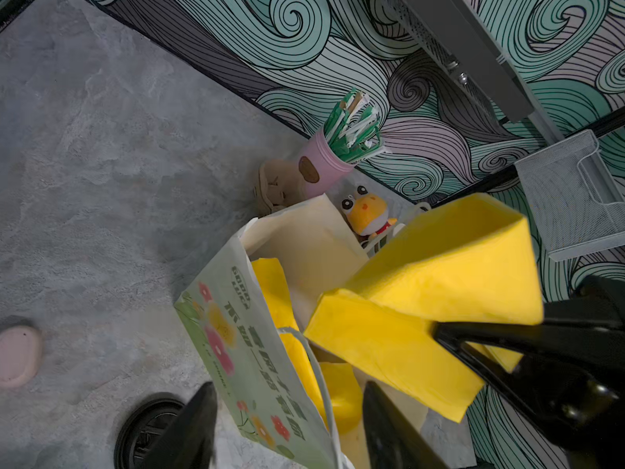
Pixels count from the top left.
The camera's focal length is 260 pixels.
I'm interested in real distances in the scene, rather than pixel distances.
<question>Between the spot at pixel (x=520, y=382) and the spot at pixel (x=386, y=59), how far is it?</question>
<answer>653 mm.</answer>
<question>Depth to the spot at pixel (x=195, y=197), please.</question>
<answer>463 mm.</answer>
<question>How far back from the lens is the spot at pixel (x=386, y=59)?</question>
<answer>628 mm.</answer>
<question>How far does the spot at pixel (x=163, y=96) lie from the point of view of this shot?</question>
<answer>501 mm.</answer>
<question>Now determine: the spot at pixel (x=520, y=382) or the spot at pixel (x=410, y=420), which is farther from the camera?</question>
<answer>The spot at pixel (x=410, y=420).</answer>
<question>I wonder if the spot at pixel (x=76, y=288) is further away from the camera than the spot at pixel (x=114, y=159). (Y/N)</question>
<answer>N.</answer>
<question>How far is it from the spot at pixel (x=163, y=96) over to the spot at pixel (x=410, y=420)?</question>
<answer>631 mm.</answer>
